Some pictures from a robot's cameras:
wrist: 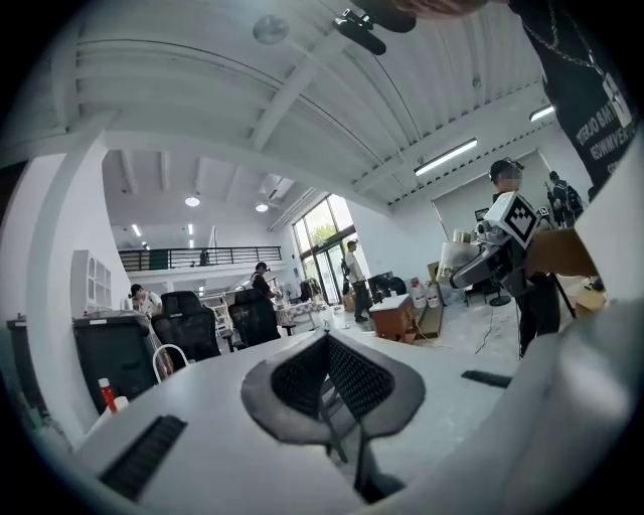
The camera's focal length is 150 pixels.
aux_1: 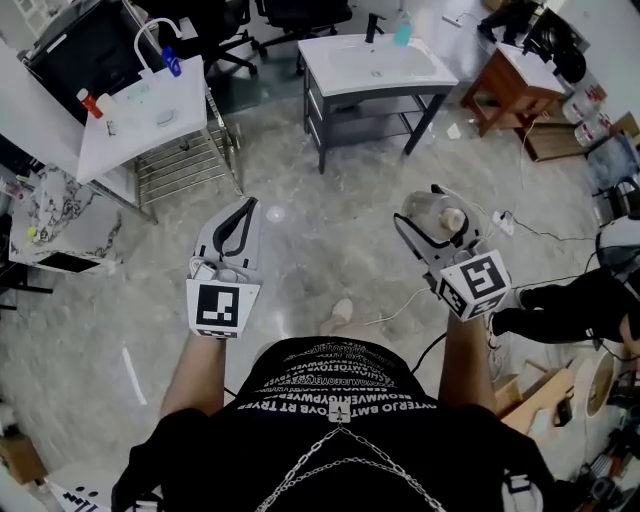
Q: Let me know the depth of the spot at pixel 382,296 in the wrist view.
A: I'd estimate 3.91 meters.
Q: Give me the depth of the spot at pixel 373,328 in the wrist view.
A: 2.83 meters, roughly.
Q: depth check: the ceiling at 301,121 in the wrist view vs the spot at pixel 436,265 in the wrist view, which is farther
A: The more distant is the spot at pixel 436,265 in the wrist view.
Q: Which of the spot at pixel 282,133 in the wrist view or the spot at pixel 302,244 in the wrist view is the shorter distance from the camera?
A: The spot at pixel 282,133 in the wrist view sits closer.
